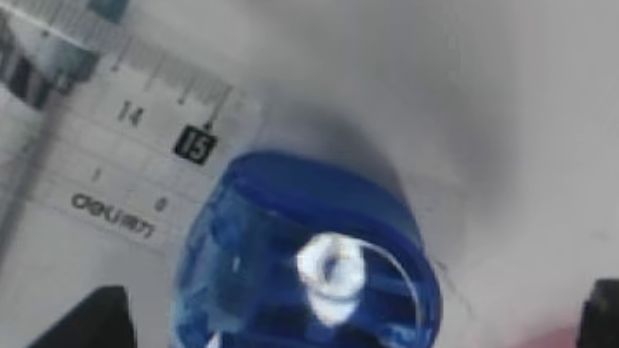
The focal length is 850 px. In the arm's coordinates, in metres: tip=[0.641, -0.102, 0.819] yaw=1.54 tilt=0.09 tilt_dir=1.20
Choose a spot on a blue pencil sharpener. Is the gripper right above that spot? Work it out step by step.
Blue pencil sharpener: at (308, 296)
Where the gripper would land: (348, 272)
Offset right in the picture ≈ -0.006 m
Offset up in the picture ≈ -0.005 m
Picture right, in the arm's axes = (cos(yaw), sin(yaw)) = (cos(1.54), sin(1.54)) = (0.031, 1.000)
Picture up, in the arm's axes = (-sin(yaw), cos(yaw)) = (-1.000, 0.031)
Move = offset right * picture right + offset up * picture up = -0.006 * (0.031, 1.000) + (-0.005) * (-1.000, 0.031) = (0.005, -0.006) m
Target = tip + move = (0.641, -0.102) + (0.005, -0.006) = (0.646, -0.108) m
Length of the move = sqrt(0.005^2 + (-0.006)^2) = 0.008 m
Lined up (within 0.02 m)? 0.008 < 0.02, so yes
